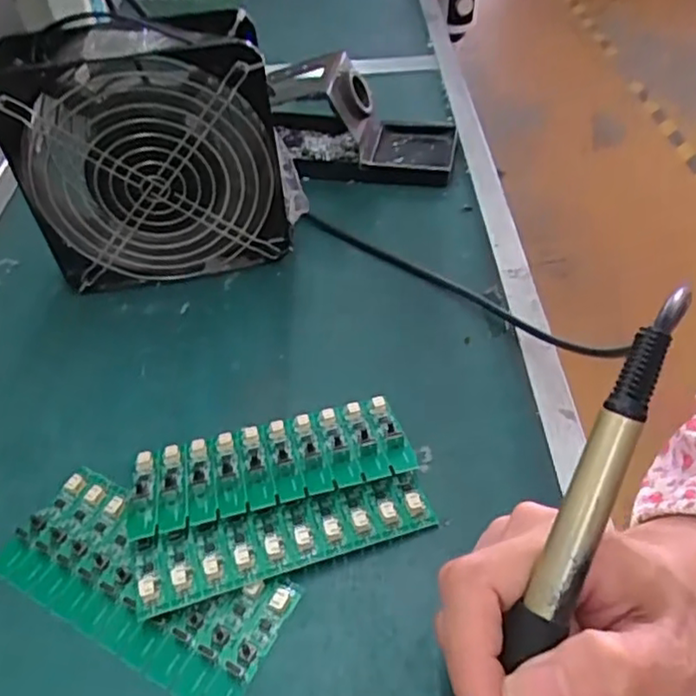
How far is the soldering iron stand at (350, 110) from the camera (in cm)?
52.9
